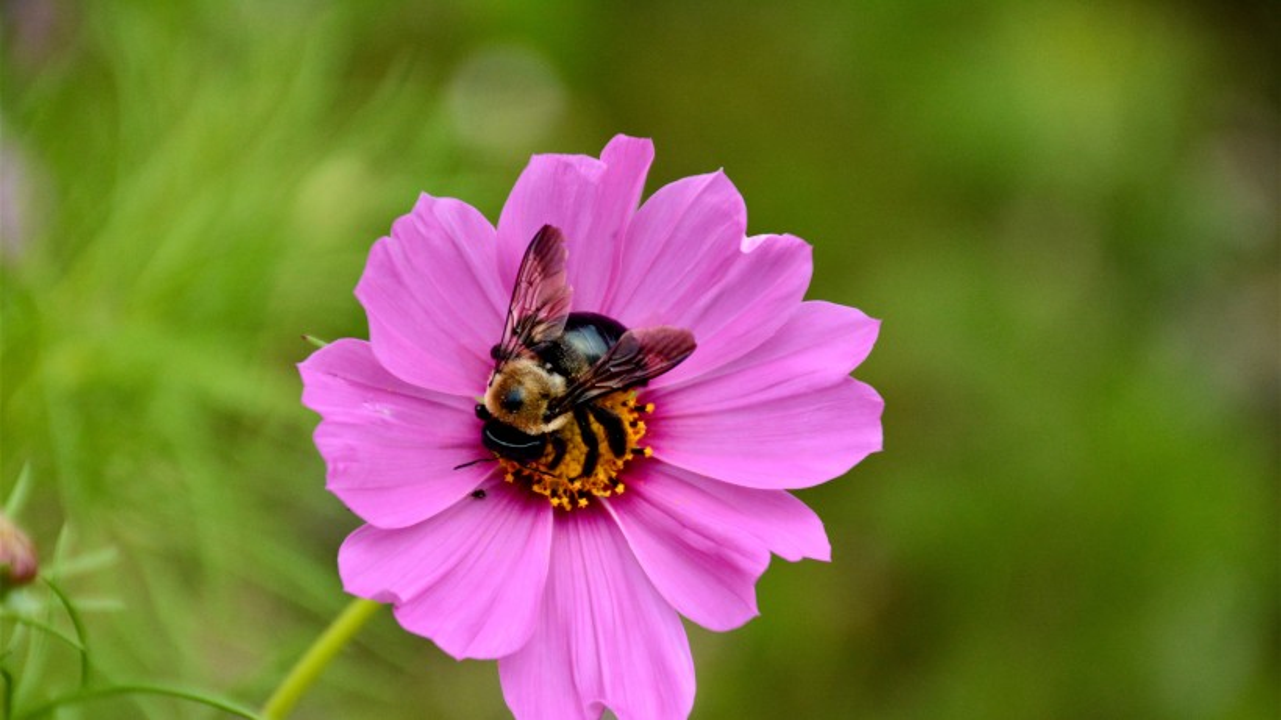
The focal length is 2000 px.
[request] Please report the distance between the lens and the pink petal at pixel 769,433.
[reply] I'd say 243 mm.
